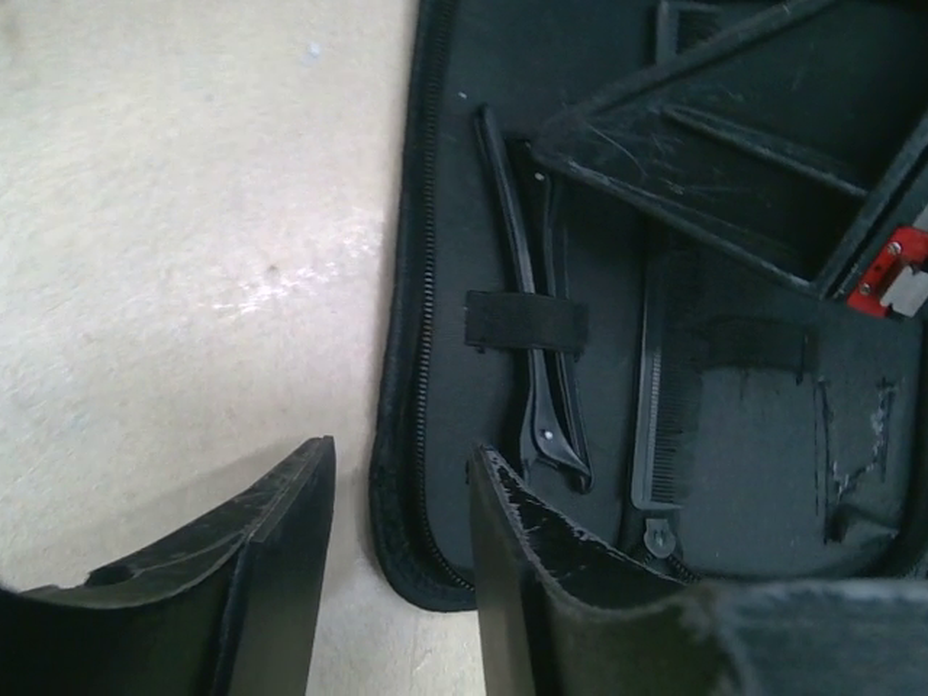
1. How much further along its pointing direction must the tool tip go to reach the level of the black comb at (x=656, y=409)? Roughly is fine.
4 centimeters
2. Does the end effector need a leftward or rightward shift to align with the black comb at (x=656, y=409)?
Right
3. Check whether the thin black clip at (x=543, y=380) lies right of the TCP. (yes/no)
Yes
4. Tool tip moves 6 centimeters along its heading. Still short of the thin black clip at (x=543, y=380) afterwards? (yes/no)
No
